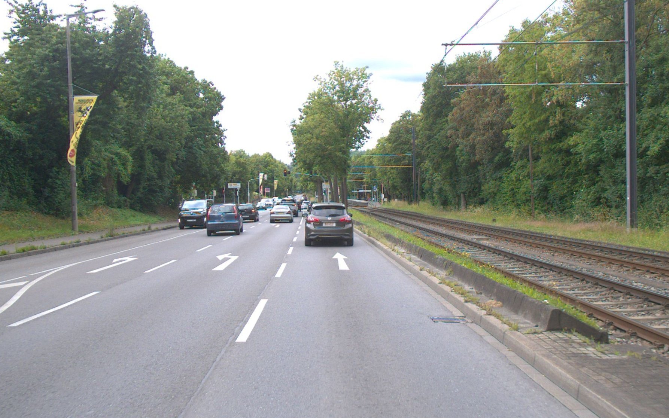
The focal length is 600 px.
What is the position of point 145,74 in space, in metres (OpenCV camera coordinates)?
(-10.52, -7.13, 33.70)

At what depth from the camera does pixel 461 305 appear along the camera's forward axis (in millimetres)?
9095

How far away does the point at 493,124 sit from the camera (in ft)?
145

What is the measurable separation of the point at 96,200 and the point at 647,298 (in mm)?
39225

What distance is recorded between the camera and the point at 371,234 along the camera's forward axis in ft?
83.3

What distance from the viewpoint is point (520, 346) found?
645 cm

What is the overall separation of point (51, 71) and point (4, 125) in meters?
4.94

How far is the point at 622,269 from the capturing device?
1423 centimetres

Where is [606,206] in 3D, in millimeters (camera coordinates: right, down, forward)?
(14151, -126, 31299)

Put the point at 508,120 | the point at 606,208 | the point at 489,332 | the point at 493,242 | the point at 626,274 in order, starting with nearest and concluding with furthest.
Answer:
1. the point at 489,332
2. the point at 626,274
3. the point at 493,242
4. the point at 606,208
5. the point at 508,120

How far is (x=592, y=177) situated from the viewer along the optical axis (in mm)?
31767

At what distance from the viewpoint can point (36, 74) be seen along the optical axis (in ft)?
104

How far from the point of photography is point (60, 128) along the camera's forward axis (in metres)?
34.5

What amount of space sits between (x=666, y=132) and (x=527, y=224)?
1011 centimetres

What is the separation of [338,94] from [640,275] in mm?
53471

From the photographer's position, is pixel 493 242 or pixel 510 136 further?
pixel 510 136

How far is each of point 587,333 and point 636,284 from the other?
20.9ft

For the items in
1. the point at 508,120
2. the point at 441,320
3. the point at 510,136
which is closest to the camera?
the point at 441,320

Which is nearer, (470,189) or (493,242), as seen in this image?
(493,242)

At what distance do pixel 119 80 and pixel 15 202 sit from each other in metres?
9.02

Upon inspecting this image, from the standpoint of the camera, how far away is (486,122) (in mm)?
44366

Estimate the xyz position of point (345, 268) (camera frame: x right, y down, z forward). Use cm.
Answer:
(26, 135, 1449)
